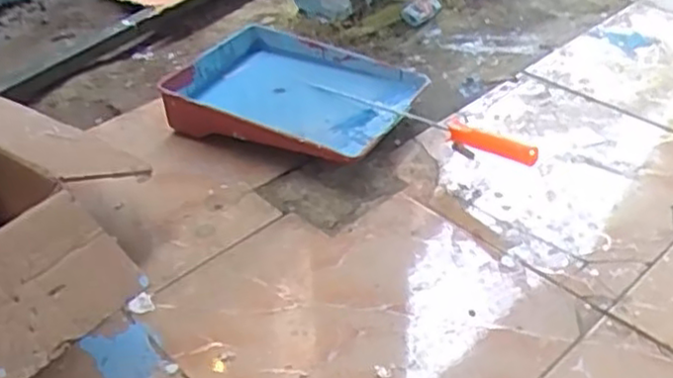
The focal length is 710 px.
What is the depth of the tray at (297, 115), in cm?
116.8
